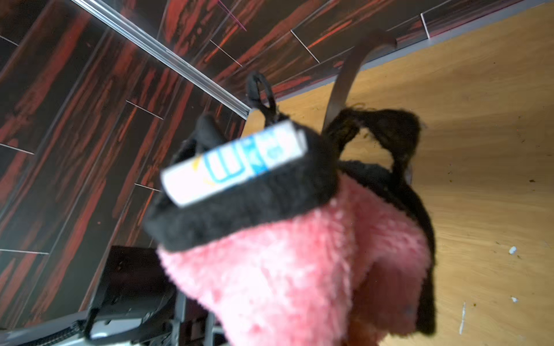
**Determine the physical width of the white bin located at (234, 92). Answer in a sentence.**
I don't see a white bin.

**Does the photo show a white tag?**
Yes

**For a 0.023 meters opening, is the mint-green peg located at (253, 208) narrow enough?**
I can't see the mint-green peg here.

